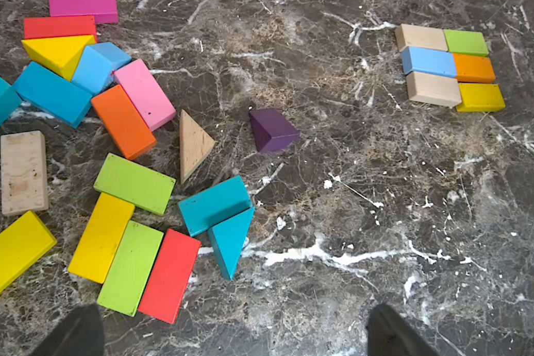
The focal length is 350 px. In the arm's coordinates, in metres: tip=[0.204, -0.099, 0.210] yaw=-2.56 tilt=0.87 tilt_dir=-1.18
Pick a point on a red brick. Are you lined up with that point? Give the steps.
Red brick: at (171, 276)
Going straight down, the gripper lands at: (177, 292)
Offset right in the picture ~ -0.006 m
Offset up in the picture ~ 0.010 m
Picture right, in the arm's axes = (cos(yaw), sin(yaw)) = (cos(-2.56), sin(-2.56)) = (-0.836, -0.549)
Picture up, in the arm's axes = (-sin(yaw), cos(yaw)) = (0.549, -0.836)
Move = offset right * picture right + offset up * picture up = -0.006 * (-0.836, -0.549) + 0.010 * (0.549, -0.836) = (0.011, -0.005) m
Target = tip + move = (0.204, -0.099) + (0.011, -0.005) = (0.215, -0.104) m
Length of the move = sqrt(0.011**2 + (-0.005)**2) = 0.012 m
Lined up (within 0.02 m)? 0.012 < 0.02, so yes
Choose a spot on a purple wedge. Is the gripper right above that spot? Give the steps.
Purple wedge: at (271, 131)
Going straight down, the gripper lands at: (177, 292)
Offset right in the picture ~ 0.077 m
Offset up in the picture ~ 0.125 m
Picture right, in the arm's axes = (cos(yaw), sin(yaw)) = (cos(-2.56), sin(-2.56)) = (-0.836, -0.549)
Picture up, in the arm's axes = (-sin(yaw), cos(yaw)) = (0.549, -0.836)
Move = offset right * picture right + offset up * picture up = 0.077 * (-0.836, -0.549) + 0.125 * (0.549, -0.836) = (0.004, -0.147) m
Target = tip + move = (0.204, -0.099) + (0.004, -0.147) = (0.208, -0.246) m
Length of the move = sqrt(0.004**2 + (-0.147)**2) = 0.147 m
Lined up (within 0.02 m)? 0.147 >= 0.02, so no
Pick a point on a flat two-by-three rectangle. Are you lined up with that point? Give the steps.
Flat two-by-three rectangle: at (448, 67)
Going straight down, the gripper lands at: (177, 292)
Offset right in the picture ~ 0.309 m
Offset up in the picture ~ 0.224 m
Picture right, in the arm's axes = (cos(yaw), sin(yaw)) = (cos(-2.56), sin(-2.56)) = (-0.836, -0.549)
Picture up, in the arm's axes = (-sin(yaw), cos(yaw)) = (0.549, -0.836)
Move = offset right * picture right + offset up * picture up = 0.309 * (-0.836, -0.549) + 0.224 * (0.549, -0.836) = (-0.135, -0.357) m
Target = tip + move = (0.204, -0.099) + (-0.135, -0.357) = (0.069, -0.456) m
Length of the move = sqrt((-0.135)**2 + (-0.357)**2) = 0.382 m
Lined up (within 0.02 m)? 0.382 >= 0.02, so no
